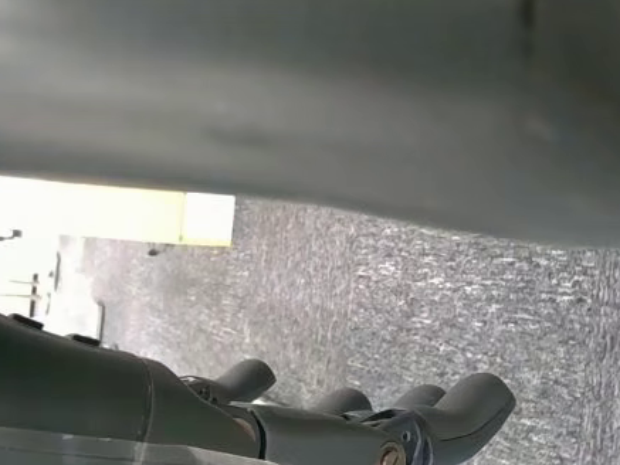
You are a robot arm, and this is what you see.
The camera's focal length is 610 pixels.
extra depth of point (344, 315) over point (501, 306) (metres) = 0.402
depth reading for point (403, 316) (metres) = 1.098
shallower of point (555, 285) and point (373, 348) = point (555, 285)
